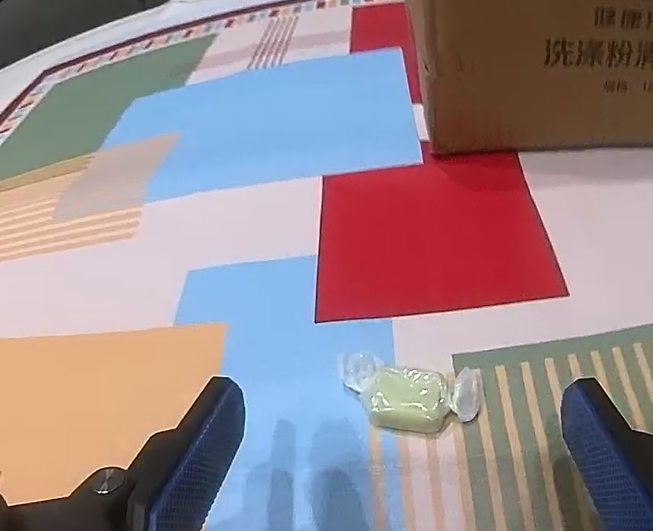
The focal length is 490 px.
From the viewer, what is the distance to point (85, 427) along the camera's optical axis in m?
0.169

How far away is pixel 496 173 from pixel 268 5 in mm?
394

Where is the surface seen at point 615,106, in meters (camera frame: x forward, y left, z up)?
(0.190, -0.134, 0.076)

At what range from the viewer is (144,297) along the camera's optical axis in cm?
20.9

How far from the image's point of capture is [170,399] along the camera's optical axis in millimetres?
171

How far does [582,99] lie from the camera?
7.49 inches

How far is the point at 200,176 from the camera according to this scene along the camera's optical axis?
26.3 centimetres

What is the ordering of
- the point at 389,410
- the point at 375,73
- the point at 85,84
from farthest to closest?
1. the point at 85,84
2. the point at 375,73
3. the point at 389,410

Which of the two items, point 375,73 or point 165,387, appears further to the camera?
point 375,73

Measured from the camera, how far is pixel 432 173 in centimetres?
22.4

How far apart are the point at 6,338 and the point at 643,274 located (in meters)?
0.299

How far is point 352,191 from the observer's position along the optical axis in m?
0.226

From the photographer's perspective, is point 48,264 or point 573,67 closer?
point 573,67

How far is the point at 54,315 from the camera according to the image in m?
0.214

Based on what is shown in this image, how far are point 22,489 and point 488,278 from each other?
0.683 feet

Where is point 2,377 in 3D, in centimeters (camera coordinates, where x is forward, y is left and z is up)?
(19.5, 16.1, -5.4)

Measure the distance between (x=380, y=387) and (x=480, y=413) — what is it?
33 millimetres
